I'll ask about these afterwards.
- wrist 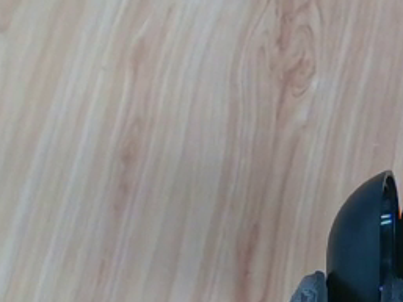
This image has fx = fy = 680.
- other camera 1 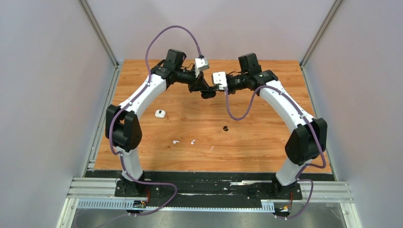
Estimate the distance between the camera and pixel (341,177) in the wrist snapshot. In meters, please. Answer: The z-distance from the camera to pixel (341,177) in the wrist snapshot is 0.371 m.
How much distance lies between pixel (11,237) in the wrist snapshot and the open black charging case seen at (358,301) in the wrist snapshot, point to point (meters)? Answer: Taking depth into account, pixel (11,237) in the wrist snapshot and the open black charging case seen at (358,301) in the wrist snapshot are 0.287 m apart.
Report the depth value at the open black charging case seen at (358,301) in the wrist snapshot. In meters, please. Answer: The distance between the camera and the open black charging case seen at (358,301) in the wrist snapshot comes out to 0.133 m.
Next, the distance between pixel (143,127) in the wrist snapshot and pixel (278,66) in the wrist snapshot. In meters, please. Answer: distance from pixel (143,127) in the wrist snapshot to pixel (278,66) in the wrist snapshot is roughly 0.084 m
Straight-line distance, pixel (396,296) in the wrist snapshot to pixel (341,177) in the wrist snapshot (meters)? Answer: Measured in 3D, the distance from pixel (396,296) in the wrist snapshot to pixel (341,177) in the wrist snapshot is 0.253 m.
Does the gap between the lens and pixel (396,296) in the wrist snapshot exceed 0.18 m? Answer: no
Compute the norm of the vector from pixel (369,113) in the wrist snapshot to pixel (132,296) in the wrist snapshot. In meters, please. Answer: Measured in 3D, the distance from pixel (369,113) in the wrist snapshot to pixel (132,296) in the wrist snapshot is 0.164 m.
